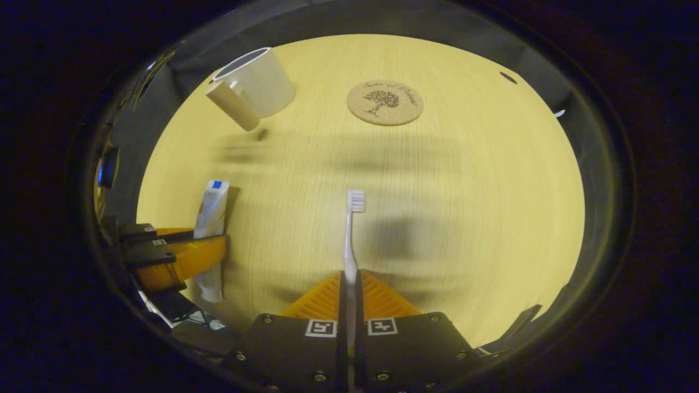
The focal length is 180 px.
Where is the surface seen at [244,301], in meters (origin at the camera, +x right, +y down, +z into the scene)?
(-0.136, 0.146, 0.158)

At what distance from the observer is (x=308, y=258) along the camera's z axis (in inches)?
6.36

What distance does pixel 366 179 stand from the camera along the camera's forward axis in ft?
0.56

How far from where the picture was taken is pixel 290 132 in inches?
7.65

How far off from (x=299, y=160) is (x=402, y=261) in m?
0.16

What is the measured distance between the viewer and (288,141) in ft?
0.63

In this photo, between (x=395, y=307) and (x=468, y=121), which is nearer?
(x=395, y=307)

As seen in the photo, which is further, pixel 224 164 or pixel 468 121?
pixel 224 164

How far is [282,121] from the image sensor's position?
0.658 feet

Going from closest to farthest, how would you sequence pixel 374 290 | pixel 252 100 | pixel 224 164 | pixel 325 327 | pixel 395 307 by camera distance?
1. pixel 325 327
2. pixel 395 307
3. pixel 374 290
4. pixel 252 100
5. pixel 224 164

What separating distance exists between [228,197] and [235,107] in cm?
12.9

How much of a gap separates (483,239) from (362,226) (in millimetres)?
131

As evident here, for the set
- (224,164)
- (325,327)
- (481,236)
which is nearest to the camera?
(325,327)

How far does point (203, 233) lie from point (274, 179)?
10.9 centimetres

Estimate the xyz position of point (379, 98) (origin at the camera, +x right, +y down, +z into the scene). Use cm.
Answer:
(3.9, -15.2, 19.1)

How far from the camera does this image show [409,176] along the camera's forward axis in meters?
0.17

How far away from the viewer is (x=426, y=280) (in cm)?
14.3

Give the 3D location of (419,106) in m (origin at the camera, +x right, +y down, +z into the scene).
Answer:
(0.088, -0.137, 0.181)

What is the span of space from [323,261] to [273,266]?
5.8 cm

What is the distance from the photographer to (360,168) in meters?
0.17

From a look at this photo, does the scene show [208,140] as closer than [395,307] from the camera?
No

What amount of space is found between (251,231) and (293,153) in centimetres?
11.2

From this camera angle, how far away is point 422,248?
5.91 inches
